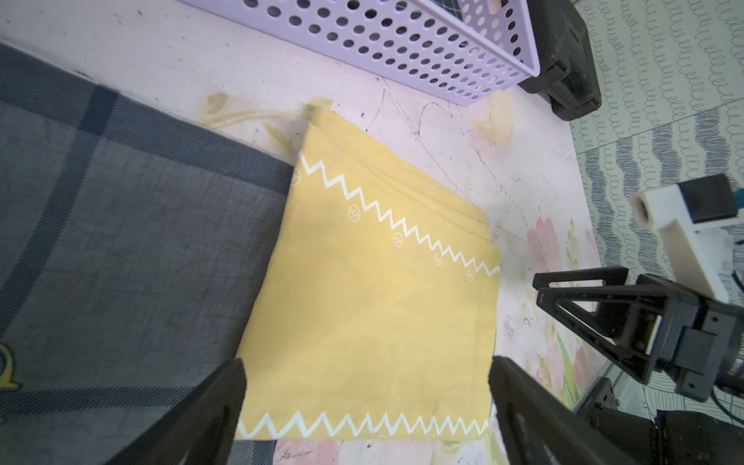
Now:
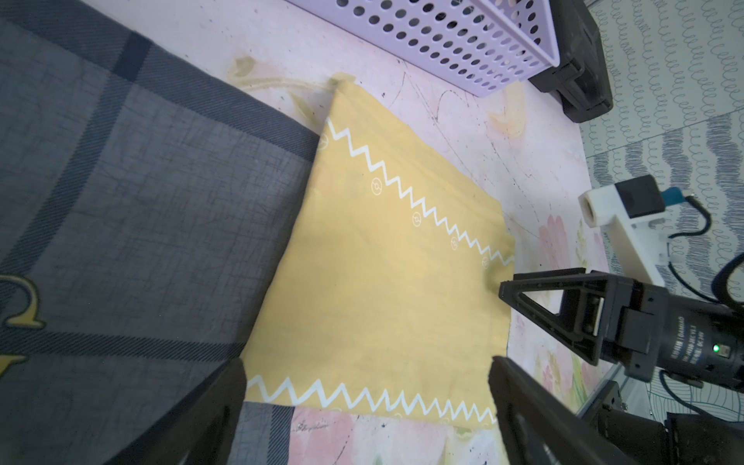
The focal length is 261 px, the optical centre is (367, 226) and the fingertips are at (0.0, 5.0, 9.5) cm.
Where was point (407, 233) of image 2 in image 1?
[387, 255]
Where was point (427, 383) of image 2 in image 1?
[412, 401]
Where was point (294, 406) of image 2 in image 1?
[275, 439]
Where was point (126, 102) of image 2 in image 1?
[94, 156]
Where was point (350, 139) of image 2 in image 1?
[325, 170]
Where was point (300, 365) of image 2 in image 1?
[279, 400]
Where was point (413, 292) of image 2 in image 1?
[396, 313]
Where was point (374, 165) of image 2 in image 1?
[350, 193]
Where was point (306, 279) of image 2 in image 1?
[283, 315]
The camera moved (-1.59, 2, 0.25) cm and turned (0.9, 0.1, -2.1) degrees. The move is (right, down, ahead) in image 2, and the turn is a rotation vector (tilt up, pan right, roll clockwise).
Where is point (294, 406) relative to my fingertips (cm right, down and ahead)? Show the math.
Match in image 1: (275, 439)
Lens distortion: small
With the camera's turn undone = (275, 439) rotated by (-0.9, -0.1, 2.1) degrees = (265, 442)
Shift in y = 442 - 406 = 36 px
Pixels from centre = 442 - 226 = 216 px
Depth = (focal length * move down - pixels from centre * move ahead) / shift = (261 * 2 - 216 * 0.25) / 36 = (522 - 54) / 36 = 468 / 36 = 13.0 cm
Right of the camera ≈ -3.7 cm
Down from the camera ≈ 8.4 cm
Offset = (right, down, depth) - fingertips = (-3.7, 8.4, 13.0) - (0.0, 5.0, 9.5) = (-3.7, 3.4, 3.5) cm
Between the fingers? no
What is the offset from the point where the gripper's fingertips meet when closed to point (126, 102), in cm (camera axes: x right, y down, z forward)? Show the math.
Match in image 1: (94, 156)
Lens distortion: small
With the camera's turn undone = (94, 156) rotated by (-0.9, -0.1, 2.1) degrees = (97, 150)
Shift in y = 150 - 102 = 48 px
Pixels from centre = 150 - 226 = -76 px
Depth = (focal length * move down - pixels from centre * move ahead) / shift = (261 * 2 - (-76) * 0.25) / 48 = (522 - (-19)) / 48 = 541 / 48 = 11.3 cm
Right of the camera ≈ -10.5 cm
Down from the camera ≈ -5.1 cm
Offset = (right, down, depth) - fingertips = (-10.5, -5.1, 11.3) - (0.0, 5.0, 9.5) = (-10.5, -10.1, 1.8) cm
Between the fingers? no
